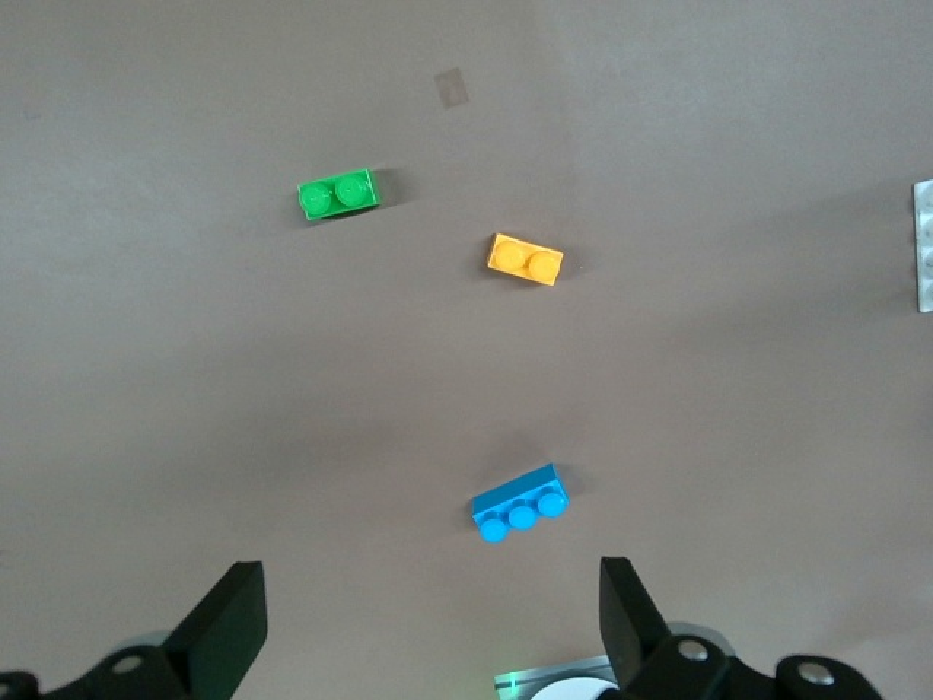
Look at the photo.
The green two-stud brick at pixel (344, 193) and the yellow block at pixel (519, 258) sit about one hundred fifty-eight millimetres from each other.
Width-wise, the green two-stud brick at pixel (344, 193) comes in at thirty millimetres.
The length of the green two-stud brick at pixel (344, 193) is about sixty-five millimetres.
